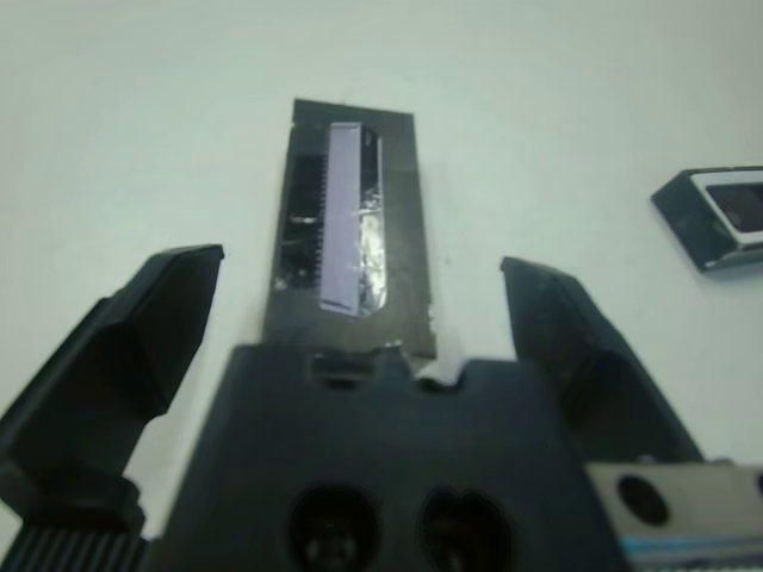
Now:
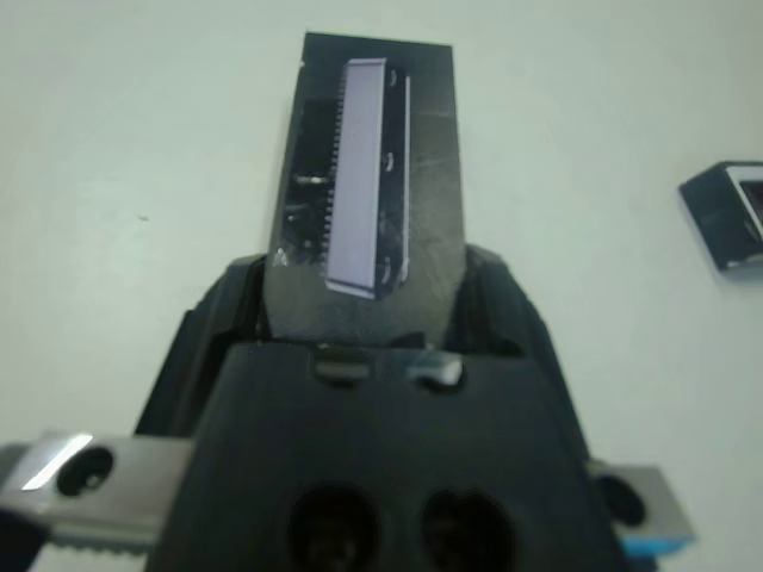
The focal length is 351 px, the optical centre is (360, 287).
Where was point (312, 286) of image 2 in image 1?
[307, 306]
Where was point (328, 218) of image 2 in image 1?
[319, 251]
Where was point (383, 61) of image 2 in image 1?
[359, 125]
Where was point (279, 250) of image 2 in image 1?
[279, 277]
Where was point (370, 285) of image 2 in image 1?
[355, 306]
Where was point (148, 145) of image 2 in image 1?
[175, 202]
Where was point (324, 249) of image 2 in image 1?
[317, 276]
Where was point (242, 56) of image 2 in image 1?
[251, 127]
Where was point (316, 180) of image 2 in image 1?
[308, 220]
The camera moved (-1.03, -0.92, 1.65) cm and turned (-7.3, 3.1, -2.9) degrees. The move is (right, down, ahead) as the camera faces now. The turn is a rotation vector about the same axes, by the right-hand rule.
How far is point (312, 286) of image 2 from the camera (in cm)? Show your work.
Same point in image 1: (307, 306)
Lens distortion: small
Without the rotation = (307, 306) rotated by (7.3, -3.1, 2.9) degrees = (288, 258)
Parallax in y = 258 - 286 = -28 px
Pixels from centre = 258 - 287 = -29 px
Depth = (focal length * move down - pixels from centre * move ahead) / parallax = (351 * (-0.92) - (-29) * 1.65) / (-28) = (-322.92 - (-47.85)) / (-28) = -275.07 / (-28) = 9.8 cm
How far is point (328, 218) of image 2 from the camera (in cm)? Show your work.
Same point in image 1: (319, 251)
Lens distortion: small
Without the rotation = (319, 251) rotated by (7.3, -3.1, 2.9) degrees = (302, 202)
Parallax in x = 302 - 328 = -26 px
Pixels from centre = 302 - 360 = -58 px
Depth = (focal length * move right - pixels from centre * move ahead) / parallax = (351 * (-1.03) - (-58) * 1.65) / (-26) = (-361.53 - (-95.7)) / (-26) = -265.83 / (-26) = 10.2 cm
